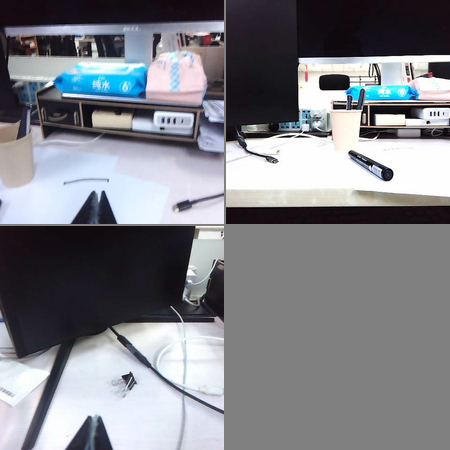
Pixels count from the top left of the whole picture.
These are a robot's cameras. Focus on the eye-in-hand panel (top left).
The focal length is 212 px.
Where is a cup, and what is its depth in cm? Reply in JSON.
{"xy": [11, 156], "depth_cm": 33.6}
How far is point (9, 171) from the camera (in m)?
0.350
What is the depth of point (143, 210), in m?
0.316
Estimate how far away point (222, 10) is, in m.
0.391
